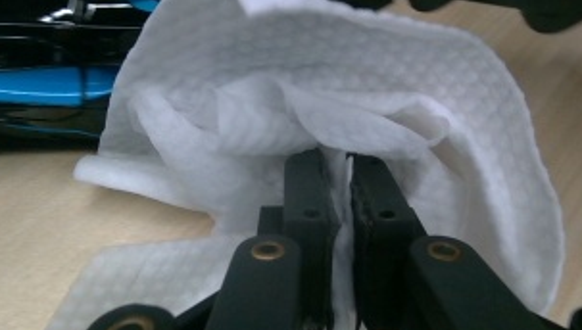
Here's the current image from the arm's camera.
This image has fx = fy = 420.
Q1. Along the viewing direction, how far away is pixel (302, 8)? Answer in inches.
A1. 2.9 inches

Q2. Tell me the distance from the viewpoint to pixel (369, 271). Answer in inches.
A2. 2.6 inches

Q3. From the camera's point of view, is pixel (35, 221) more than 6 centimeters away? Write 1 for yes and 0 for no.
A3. 1

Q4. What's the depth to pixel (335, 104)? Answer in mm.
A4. 80 millimeters

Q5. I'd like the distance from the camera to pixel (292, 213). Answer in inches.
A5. 2.6 inches

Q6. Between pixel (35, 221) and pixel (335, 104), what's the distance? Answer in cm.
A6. 7.8 centimeters

